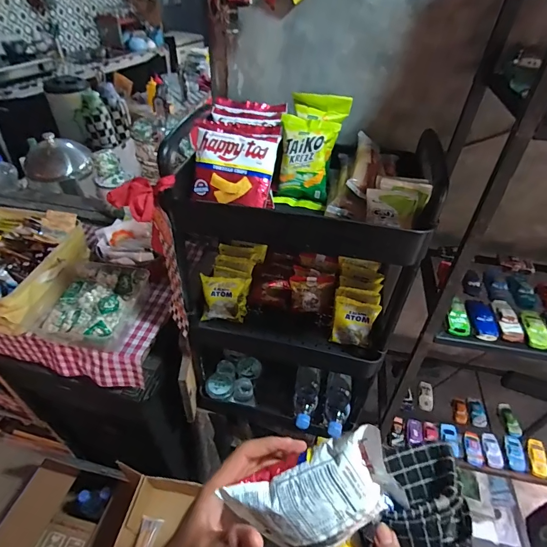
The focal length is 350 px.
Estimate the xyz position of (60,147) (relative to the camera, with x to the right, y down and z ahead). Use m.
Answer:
(-0.722, -0.428, 1.193)

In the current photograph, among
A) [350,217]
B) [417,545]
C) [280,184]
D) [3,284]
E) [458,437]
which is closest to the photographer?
[417,545]

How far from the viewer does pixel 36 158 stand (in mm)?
1194

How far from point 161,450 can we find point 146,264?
0.58m

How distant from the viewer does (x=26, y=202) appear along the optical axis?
108.1 cm

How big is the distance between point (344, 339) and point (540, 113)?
50.1cm

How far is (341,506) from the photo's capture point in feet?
0.92

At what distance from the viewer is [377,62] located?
620 millimetres

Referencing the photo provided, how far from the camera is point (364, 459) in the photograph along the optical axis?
0.29 metres

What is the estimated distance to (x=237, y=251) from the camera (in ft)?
2.77

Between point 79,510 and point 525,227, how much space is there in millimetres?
1459

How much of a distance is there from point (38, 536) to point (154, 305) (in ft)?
2.58

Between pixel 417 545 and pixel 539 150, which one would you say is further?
pixel 539 150

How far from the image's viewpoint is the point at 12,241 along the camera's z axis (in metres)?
0.87

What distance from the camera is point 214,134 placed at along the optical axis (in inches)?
23.13

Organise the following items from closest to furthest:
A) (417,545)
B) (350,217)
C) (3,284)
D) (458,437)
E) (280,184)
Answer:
(417,545) < (350,217) < (280,184) < (3,284) < (458,437)

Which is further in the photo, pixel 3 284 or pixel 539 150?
pixel 3 284

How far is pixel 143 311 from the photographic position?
80.8 cm

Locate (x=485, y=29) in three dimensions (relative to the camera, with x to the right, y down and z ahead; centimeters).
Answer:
(33.8, -39.1, 56.2)

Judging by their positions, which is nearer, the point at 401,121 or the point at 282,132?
the point at 282,132

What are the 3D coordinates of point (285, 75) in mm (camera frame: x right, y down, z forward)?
(24, -375, 667)

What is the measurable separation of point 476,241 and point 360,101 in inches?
13.85

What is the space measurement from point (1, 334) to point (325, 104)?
83.5 centimetres
